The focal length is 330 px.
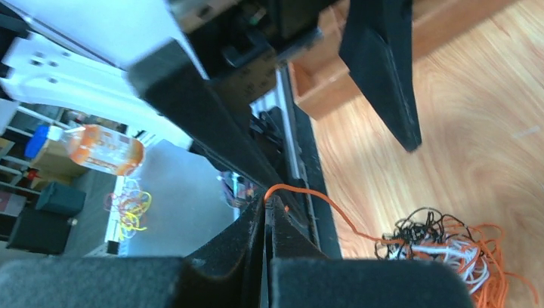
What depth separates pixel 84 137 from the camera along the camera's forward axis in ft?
2.406

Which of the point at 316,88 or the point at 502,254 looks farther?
the point at 316,88

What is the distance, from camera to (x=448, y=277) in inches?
1.28

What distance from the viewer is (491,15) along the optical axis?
0.355m

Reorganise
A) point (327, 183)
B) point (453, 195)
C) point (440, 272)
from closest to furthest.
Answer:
1. point (440, 272)
2. point (453, 195)
3. point (327, 183)

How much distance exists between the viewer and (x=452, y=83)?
356mm

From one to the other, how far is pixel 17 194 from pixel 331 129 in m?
4.806

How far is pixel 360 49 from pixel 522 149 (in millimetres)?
218

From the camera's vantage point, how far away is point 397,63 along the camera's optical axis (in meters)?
0.156

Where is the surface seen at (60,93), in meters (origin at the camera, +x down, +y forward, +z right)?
(-0.064, 0.346, -0.222)

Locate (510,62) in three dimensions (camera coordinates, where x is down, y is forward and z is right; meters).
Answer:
(-0.093, 0.322, 0.242)

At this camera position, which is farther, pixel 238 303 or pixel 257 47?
pixel 257 47

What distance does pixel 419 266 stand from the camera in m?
0.033

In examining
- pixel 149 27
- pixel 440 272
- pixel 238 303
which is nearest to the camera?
pixel 440 272

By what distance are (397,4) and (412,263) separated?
0.138 m

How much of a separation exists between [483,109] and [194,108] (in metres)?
0.317

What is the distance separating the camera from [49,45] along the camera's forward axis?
355 mm

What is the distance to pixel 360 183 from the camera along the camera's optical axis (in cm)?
38.5

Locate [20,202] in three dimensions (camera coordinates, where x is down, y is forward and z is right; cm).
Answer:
(59.4, 398.8, -305.4)

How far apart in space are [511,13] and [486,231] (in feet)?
0.784

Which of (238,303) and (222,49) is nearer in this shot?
(238,303)

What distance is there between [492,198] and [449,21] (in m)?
0.204

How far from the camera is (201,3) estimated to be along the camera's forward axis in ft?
0.378
